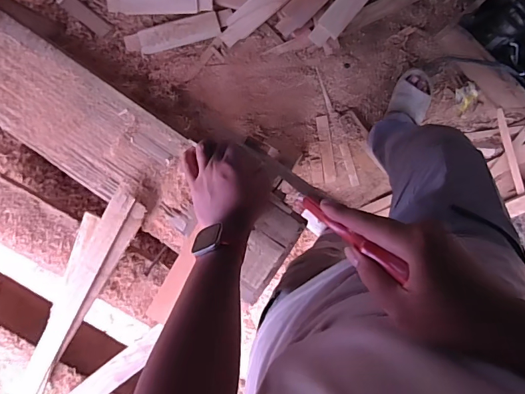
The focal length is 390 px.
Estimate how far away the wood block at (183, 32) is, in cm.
126.1
